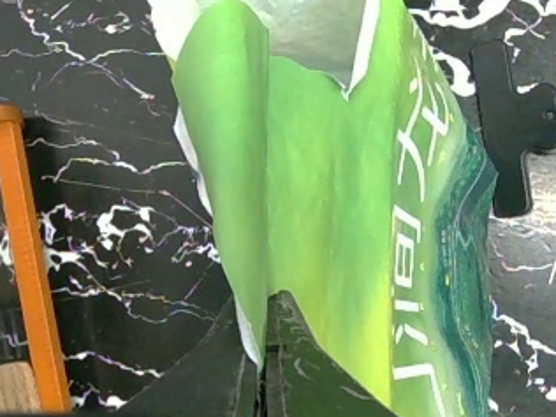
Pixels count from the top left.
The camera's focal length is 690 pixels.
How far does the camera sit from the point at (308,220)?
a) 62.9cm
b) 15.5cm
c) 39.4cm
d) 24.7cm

b

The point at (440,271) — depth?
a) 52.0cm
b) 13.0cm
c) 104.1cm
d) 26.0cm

d

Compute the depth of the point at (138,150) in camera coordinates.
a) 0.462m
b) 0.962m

a

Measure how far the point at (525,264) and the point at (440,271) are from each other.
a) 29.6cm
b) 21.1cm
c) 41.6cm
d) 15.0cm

d

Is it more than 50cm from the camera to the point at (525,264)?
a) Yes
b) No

b

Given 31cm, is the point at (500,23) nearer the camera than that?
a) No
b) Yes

a

